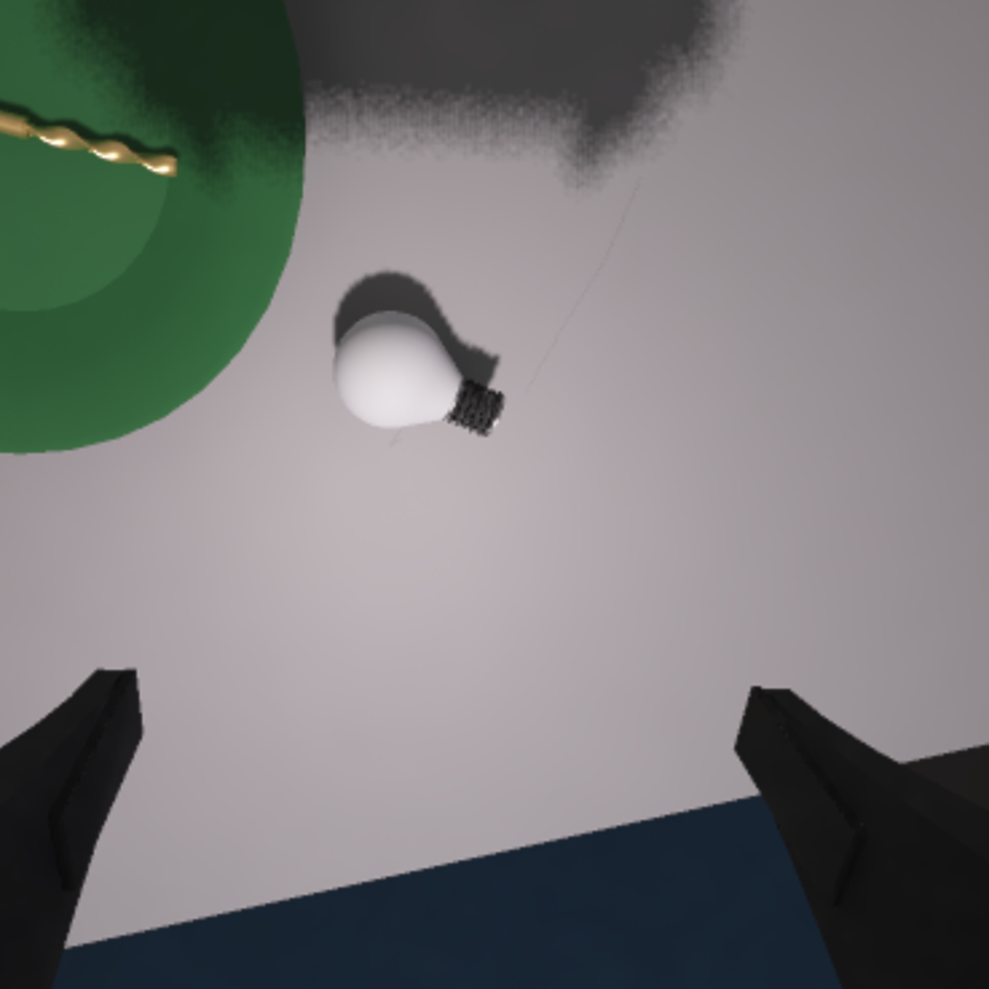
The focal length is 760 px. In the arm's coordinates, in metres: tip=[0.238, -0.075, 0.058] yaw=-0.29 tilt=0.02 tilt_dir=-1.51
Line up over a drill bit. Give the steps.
Drill bit: at (28, 129)
Where the gripper would land: (412, 421)
Gap right in the picture: about -0.099 m
Gap up in the picture: about 0.066 m
Picture right, in the arm's axes = (cos(yaw), sin(yaw)) = (cos(-0.29), sin(-0.29)) = (0.958, -0.286)
Picture up, in the arm's axes = (-sin(yaw), cos(yaw)) = (0.286, 0.958)
Move = gap right * picture right + gap up * picture up = -0.099 * (0.958, -0.286) + 0.066 * (0.286, 0.958) = (-0.076, 0.092) m
Goal = tip + move = (0.238, -0.075) + (-0.076, 0.092) = (0.162, 0.017) m
Distance to move = sqrt((-0.076)^2 + 0.092^2) = 0.119 m
Lined up to begin with (within 0.02 m)? 0.119 >= 0.02, so no
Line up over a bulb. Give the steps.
Bulb: at (408, 376)
Where the gripper would land: (412, 421)
Gap right in the picture: about -0.002 m
Gap up in the picture: about 0.014 m
Picture right, in the arm's axes = (cos(yaw), sin(yaw)) = (cos(-0.29), sin(-0.29)) = (0.958, -0.286)
Picture up, in the arm's axes = (-sin(yaw), cos(yaw)) = (0.286, 0.958)
Move = gap right * picture right + gap up * picture up = -0.002 * (0.958, -0.286) + 0.014 * (0.286, 0.958) = (0.002, 0.014) m
Goal = tip + move = (0.238, -0.075) + (0.002, 0.014) = (0.240, -0.061) m
Distance to move = sqrt(0.002^2 + 0.014^2) = 0.014 m
Lined up to begin with (within 0.02 m)? 0.014 < 0.02, so yes
